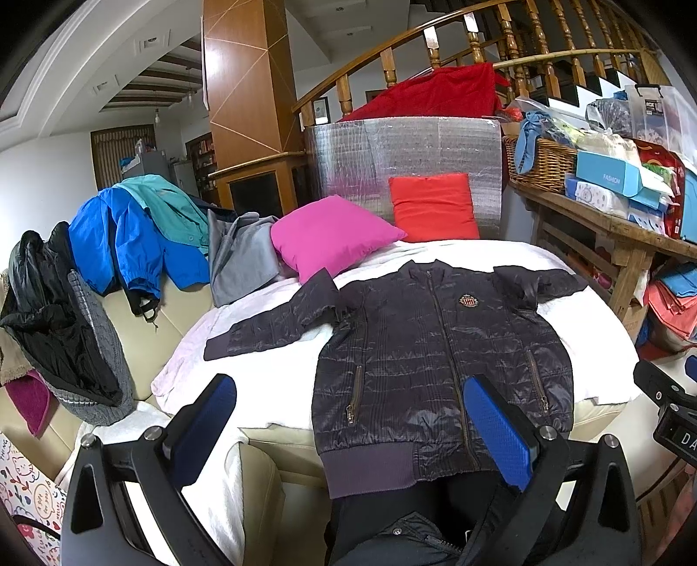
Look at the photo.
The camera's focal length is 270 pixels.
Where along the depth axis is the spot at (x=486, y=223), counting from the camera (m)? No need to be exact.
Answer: 1.23 metres.
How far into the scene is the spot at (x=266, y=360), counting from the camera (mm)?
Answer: 551 millimetres.
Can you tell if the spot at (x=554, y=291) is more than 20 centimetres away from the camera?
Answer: Yes.
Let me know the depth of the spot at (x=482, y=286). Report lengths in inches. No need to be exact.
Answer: 26 inches.
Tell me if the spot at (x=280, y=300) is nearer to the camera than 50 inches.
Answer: Yes.
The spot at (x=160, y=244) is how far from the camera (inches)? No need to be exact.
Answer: 24 inches.
